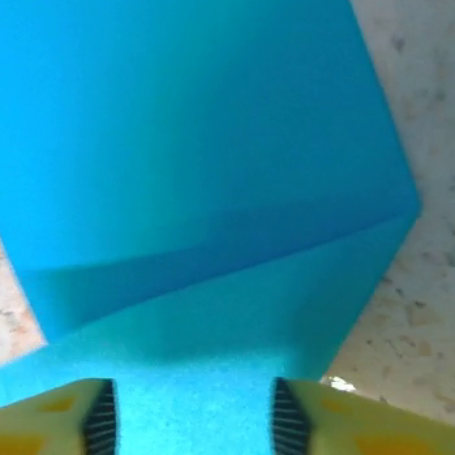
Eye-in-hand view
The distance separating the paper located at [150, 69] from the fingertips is 6.3 cm.
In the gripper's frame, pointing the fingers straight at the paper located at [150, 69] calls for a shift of 0.9 cm to the left and 5.4 cm up.
